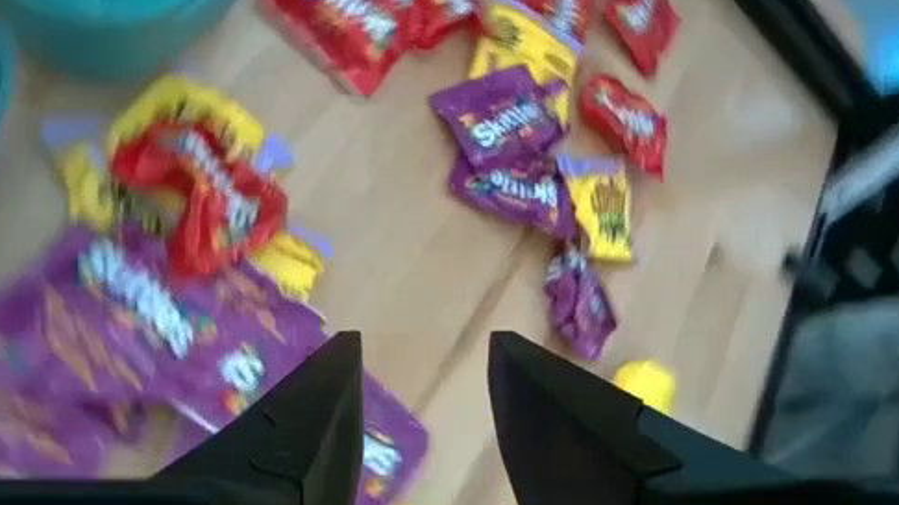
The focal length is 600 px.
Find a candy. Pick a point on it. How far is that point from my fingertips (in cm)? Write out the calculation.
Where the fingertips would meet: pixel (425, 361), depth: about 11.0 cm
Candy: pixel (596, 178), depth: about 39.9 cm
Forward = object depth - fingertip depth = 39.9 - 11.0 = 28.9 cm
Right of the fingertips: about 14.1 cm
Down from the fingertips: about -7.1 cm
Straight-line distance = sqrt(forward^2 + right^2 + down^2) = sqrt(28.9^2 + 14.1^2 + (-7.1)^2) = 32.9 cm
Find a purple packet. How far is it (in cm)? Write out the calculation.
Position in the image: (583, 324)
Edges: (554, 257), (600, 349)
Size in the image = sqrt((600 - 554)^2 + (349 - 257)^2) = 103 px
Physical size: about 6.4 cm
Distance = focal length * physical size / size in the image = 600 * 6.4 / 103 = 37.3 cm
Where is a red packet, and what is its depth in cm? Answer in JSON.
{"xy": [620, 117], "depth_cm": 42.7}
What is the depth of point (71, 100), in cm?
27.5
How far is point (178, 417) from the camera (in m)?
0.257
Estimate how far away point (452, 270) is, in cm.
35.0
